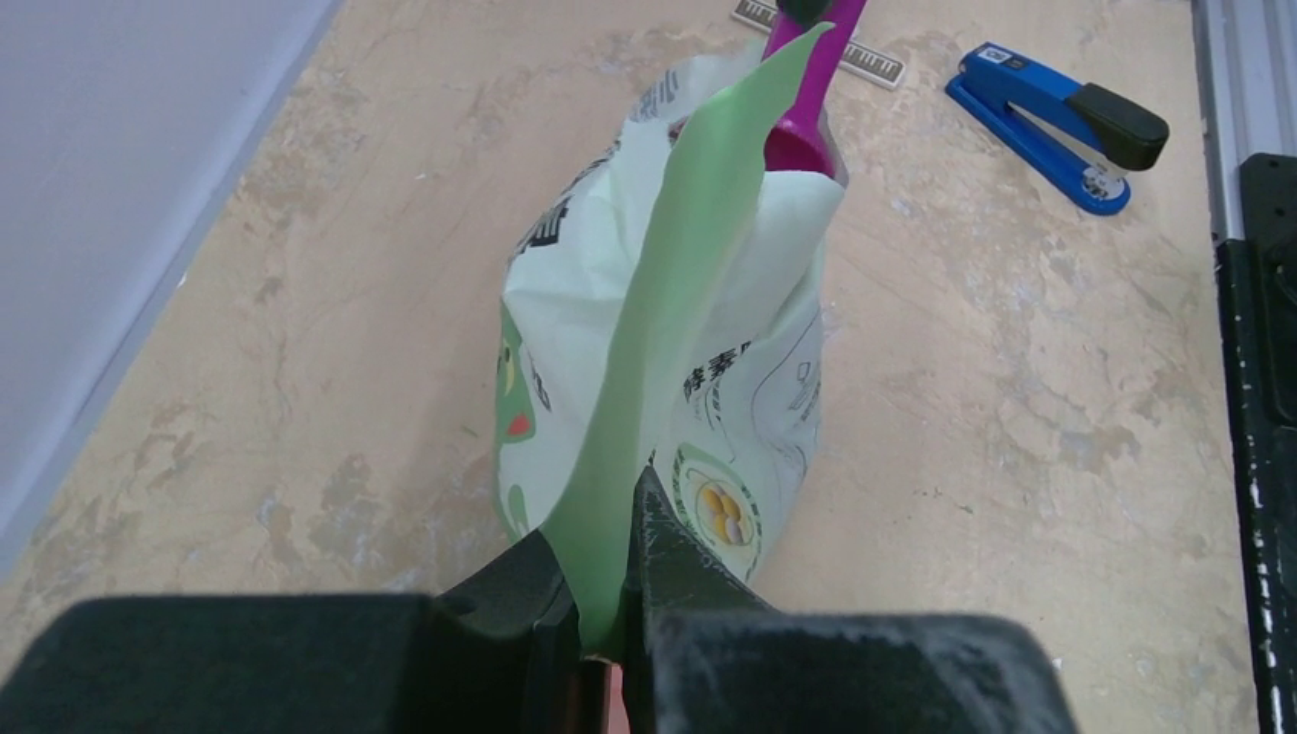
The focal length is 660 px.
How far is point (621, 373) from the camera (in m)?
0.105
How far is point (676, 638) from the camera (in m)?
0.033
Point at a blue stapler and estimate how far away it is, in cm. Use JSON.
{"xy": [1083, 133], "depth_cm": 42.6}
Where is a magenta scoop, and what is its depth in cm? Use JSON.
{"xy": [794, 144], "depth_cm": 20.9}
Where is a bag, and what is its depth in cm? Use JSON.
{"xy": [687, 214], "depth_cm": 11.0}
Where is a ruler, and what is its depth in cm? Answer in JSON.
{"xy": [866, 61], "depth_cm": 51.1}
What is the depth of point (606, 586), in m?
0.097
